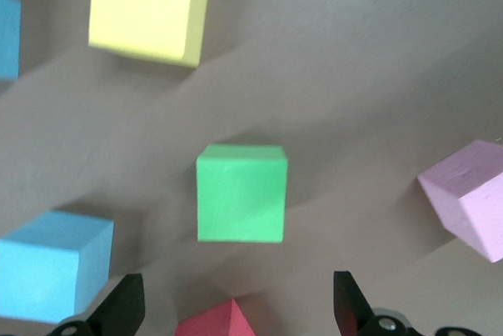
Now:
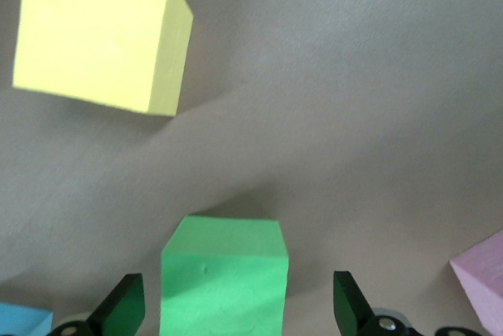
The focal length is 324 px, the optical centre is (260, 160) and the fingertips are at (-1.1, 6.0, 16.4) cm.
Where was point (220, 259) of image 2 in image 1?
[238, 163]
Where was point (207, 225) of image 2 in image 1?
[227, 148]
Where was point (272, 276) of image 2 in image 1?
[275, 174]
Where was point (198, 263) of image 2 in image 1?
[223, 165]
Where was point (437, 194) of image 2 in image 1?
[407, 123]
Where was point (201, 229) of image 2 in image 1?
[222, 149]
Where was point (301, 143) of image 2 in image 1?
[297, 85]
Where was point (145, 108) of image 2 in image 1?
[181, 55]
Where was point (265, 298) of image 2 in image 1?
[270, 190]
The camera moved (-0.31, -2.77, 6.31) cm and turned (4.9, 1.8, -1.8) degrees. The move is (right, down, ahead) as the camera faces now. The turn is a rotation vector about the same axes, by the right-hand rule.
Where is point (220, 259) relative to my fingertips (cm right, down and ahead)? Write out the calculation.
Match in image 1: (238, 163)
Lens distortion: small
With the camera's turn undone = (238, 163) rotated by (-4.9, -1.8, 1.8) degrees = (227, 190)
Parallax in y = 190 - 259 = -69 px
Pixels from centre = 190 - 160 = 30 px
Depth = (focal length * move down - pixels from centre * move ahead) / parallax = (324 * (-2.77) - 30 * 6.31) / (-69) = (-897.48 - 189.3) / (-69) = -1086.78 / (-69) = 15.8 cm
Right of the camera = (x - centre x) * depth / focal length = (220 - 260) * 15.8 / 324 = -2.0 cm
Down from the camera = (y - centre y) * depth / focal length = (259 - 160) * 15.8 / 324 = 4.8 cm
From the fingertips = (right, down, depth) - fingertips = (-2.0, 4.8, 15.8) - (-1.1, 6.0, 16.4) = (-0.9, -1.2, -0.6) cm
Is that point where the fingertips would close? maybe
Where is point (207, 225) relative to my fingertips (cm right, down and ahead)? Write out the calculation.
Match in image 1: (227, 148)
Lens distortion: small
With the camera's turn undone = (227, 148) rotated by (-4.9, -1.8, 1.8) degrees = (217, 175)
Parallax in y = 175 - 225 = -50 px
Pixels from centre = 175 - 160 = 15 px
Depth = (focal length * move down - pixels from centre * move ahead) / parallax = (324 * (-2.77) - 15 * 6.31) / (-50) = (-897.48 - 94.65) / (-50) = -992.13 / (-50) = 19.8 cm
Right of the camera = (x - centre x) * depth / focal length = (207 - 260) * 19.8 / 324 = -3.2 cm
Down from the camera = (y - centre y) * depth / focal length = (225 - 160) * 19.8 / 324 = 4.0 cm
From the fingertips = (right, down, depth) - fingertips = (-3.2, 4.0, 19.8) - (-1.1, 6.0, 16.4) = (-2.1, -2.0, 3.4) cm
Is that point where the fingertips would close? no
